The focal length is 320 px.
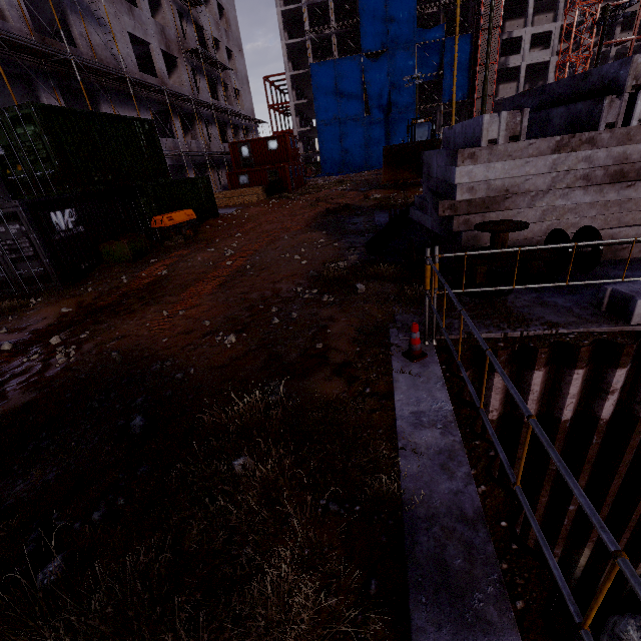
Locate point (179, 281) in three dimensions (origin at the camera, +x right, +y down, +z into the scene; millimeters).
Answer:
(-3958, -1085, 9016)

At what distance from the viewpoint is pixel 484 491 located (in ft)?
8.66

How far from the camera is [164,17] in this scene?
2647 centimetres

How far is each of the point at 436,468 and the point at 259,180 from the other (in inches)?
1256

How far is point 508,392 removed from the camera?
15.5 ft

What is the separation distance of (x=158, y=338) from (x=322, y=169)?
57.2m

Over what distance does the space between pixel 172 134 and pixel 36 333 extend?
30179 mm

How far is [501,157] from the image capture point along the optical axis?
6.00 m

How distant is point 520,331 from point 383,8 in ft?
201

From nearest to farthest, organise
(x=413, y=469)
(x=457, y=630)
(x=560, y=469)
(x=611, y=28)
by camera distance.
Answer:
(x=560, y=469) → (x=457, y=630) → (x=413, y=469) → (x=611, y=28)

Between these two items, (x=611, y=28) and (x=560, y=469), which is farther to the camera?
(x=611, y=28)

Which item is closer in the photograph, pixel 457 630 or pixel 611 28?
pixel 457 630

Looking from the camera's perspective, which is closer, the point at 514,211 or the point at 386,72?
the point at 514,211

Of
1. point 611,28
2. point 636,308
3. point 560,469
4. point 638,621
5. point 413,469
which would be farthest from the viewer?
point 611,28

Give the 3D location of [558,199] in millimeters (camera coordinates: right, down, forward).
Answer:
(4560, -2314, 6145)

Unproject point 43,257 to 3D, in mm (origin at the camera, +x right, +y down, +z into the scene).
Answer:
(-8107, -1833, 9383)

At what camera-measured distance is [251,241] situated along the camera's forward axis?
12.4 meters

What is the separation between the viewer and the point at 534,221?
6441 millimetres

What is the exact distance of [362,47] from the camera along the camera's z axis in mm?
48188

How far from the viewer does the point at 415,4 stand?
45344 mm

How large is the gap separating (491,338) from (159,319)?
6089mm

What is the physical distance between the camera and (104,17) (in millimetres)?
19359

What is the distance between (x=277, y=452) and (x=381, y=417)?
3.80ft
